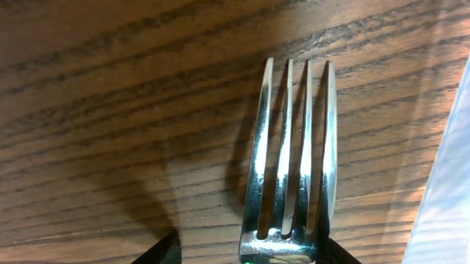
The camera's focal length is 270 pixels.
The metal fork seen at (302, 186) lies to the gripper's right.
